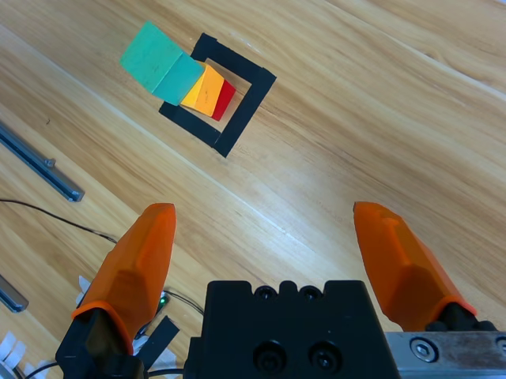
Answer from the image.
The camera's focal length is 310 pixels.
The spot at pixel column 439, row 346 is 24.6 cm above the work surface.
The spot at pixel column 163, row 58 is 12.1 cm above the work surface.
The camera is 32.8 cm above the work surface.
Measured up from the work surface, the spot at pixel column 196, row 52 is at 0.0 cm.
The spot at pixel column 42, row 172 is 1.5 cm above the work surface.
